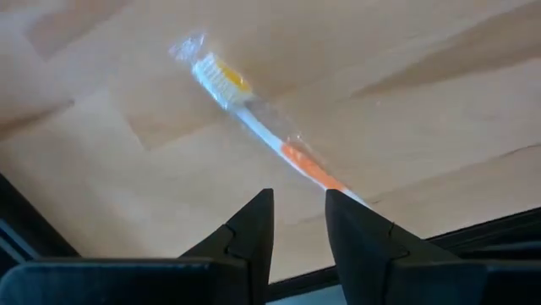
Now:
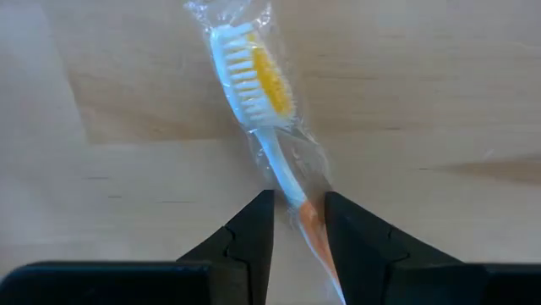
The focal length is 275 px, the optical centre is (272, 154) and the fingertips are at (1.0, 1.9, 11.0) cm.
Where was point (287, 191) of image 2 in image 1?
[268, 141]
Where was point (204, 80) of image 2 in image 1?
[198, 93]
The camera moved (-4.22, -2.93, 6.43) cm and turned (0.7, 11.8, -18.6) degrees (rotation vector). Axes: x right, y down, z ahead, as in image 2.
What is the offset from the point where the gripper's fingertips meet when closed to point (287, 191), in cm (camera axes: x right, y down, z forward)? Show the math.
Match in image 1: (268, 141)
Lens distortion: small
With the camera's turn undone = (268, 141) rotated by (-0.7, -11.8, 18.6) degrees = (215, 134)
Parallax in x = 215 - 287 = -72 px
Pixels from centre = 215 - 272 = -57 px
Depth = (focal length * move right - pixels from centre * move ahead) / parallax = (275 * (-4.22) - (-57) * 6.43) / (-72) = (-1160.5 - (-366.51)) / (-72) = -793.99 / (-72) = 11.0 cm
Right of the camera = (x - centre x) * depth / focal length = (287 - 272) * 11.0 / 275 = 0.6 cm
Down from the camera = (y - centre y) * depth / focal length = (191 - 154) * 11.0 / 275 = 1.5 cm
Offset = (right, down, depth) - fingertips = (0.6, 1.5, 11.0) - (1.0, 1.9, 11.0) = (-0.4, -0.4, 0.0) cm
If I closed now, would that point be between the fingertips? yes
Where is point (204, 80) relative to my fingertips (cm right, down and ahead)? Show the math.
Match in image 1: (198, 93)
Lens distortion: small
With the camera's turn undone = (198, 93) rotated by (-0.7, -11.8, 18.6) degrees = (160, 61)
Parallax in x = 160 - 204 = -44 px
Pixels from centre = 160 - 272 = -112 px
Depth = (focal length * move right - pixels from centre * move ahead) / parallax = (275 * (-4.22) - (-112) * 6.43) / (-44) = (-1160.5 - (-720.16)) / (-44) = -440.34 / (-44) = 10.0 cm
Right of the camera = (x - centre x) * depth / focal length = (204 - 272) * 10.0 / 275 = -2.5 cm
Down from the camera = (y - centre y) * depth / focal length = (80 - 154) * 10.0 / 275 = -2.7 cm
Offset = (right, down, depth) - fingertips = (-2.5, -2.7, 10.0) - (1.0, 1.9, 11.0) = (-3.5, -4.6, -1.0) cm
If I closed now, would that point be between the fingertips? no
